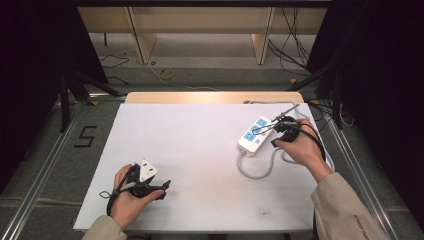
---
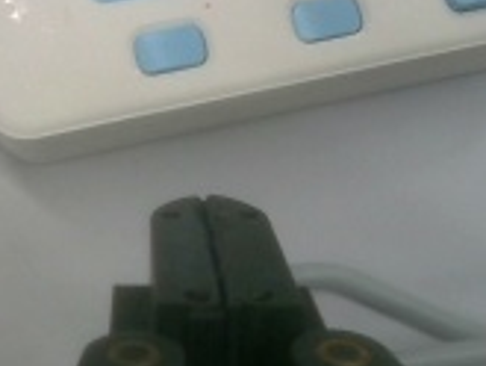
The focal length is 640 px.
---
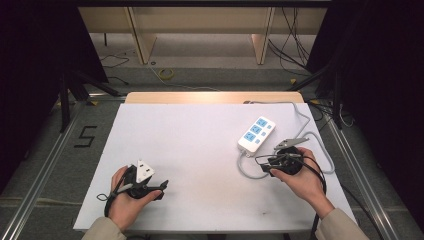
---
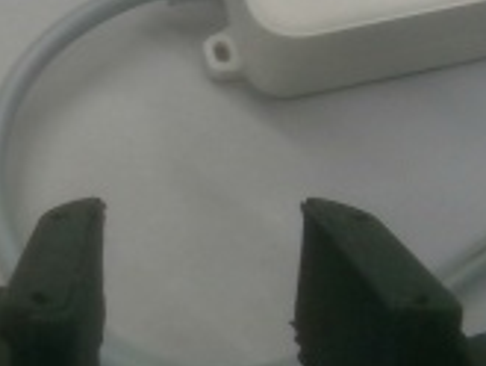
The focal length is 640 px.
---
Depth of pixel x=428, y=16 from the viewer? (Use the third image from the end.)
178 millimetres

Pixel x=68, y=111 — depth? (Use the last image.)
177 millimetres

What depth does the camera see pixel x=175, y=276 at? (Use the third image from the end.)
86 millimetres

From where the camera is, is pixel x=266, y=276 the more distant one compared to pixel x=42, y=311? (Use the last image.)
Yes

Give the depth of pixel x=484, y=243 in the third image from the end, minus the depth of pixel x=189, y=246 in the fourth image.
39 millimetres

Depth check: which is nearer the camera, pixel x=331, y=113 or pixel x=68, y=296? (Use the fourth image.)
Pixel x=68, y=296

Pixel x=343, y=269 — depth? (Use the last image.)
86 millimetres

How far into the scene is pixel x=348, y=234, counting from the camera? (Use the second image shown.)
195 millimetres

